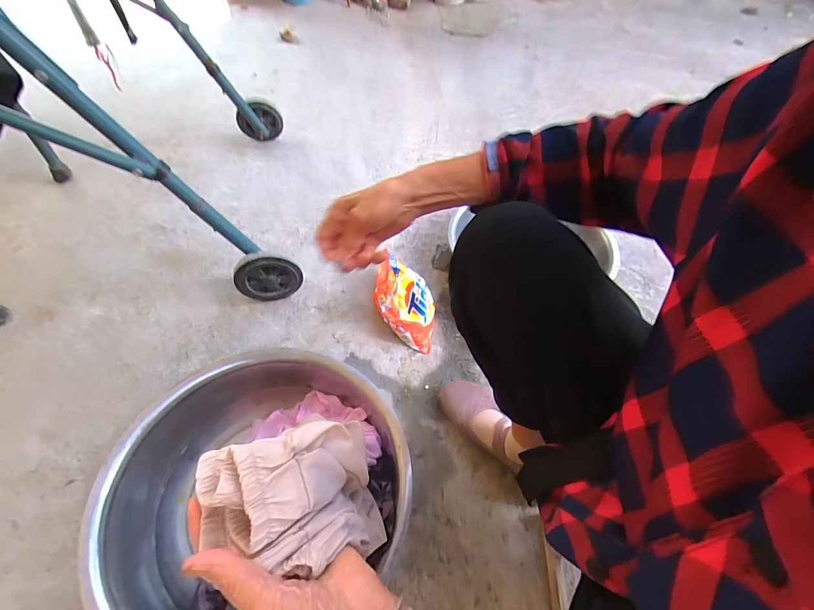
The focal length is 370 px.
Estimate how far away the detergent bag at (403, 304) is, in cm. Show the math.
Edges: (389, 253), (427, 354)
Actual span ~ 22.7 cm
Span in the image = sqrt((427 - 389)**2 + (354 - 253)**2) = 108 px
Depth = focal length * actual span / span in the image = 370 * 22.7 / 108 = 77.8 cm
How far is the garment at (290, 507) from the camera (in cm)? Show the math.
Edges: (196, 496), (373, 496)
Actual span ~ 13.9 cm
Span in the image = 373 - 196 = 177 px
Depth = focal length * actual span / span in the image = 370 * 13.9 / 177 = 29.1 cm
